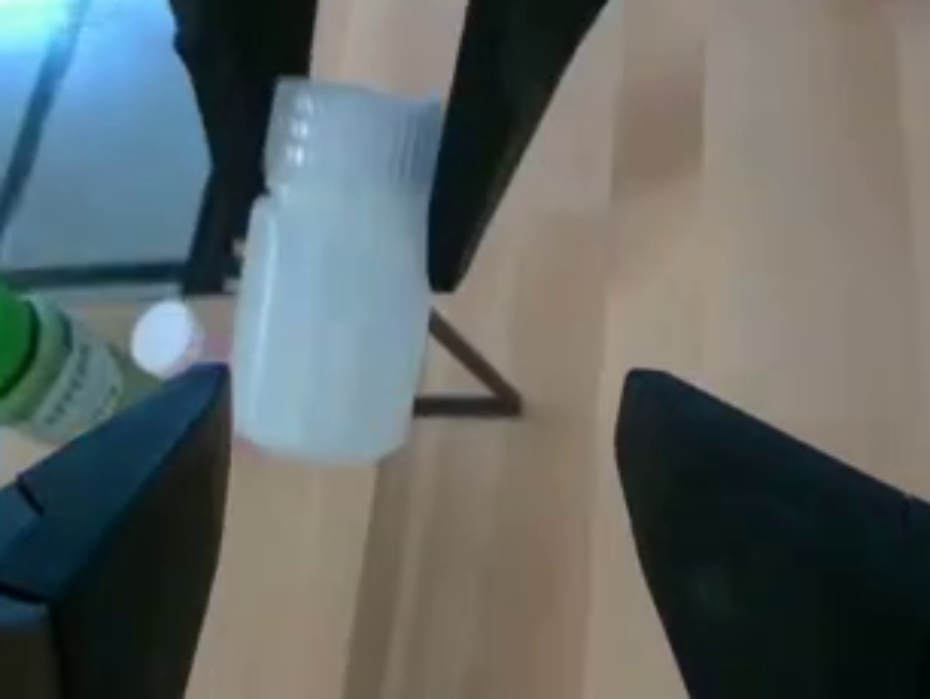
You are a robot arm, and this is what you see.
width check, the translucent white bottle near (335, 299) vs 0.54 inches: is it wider yes
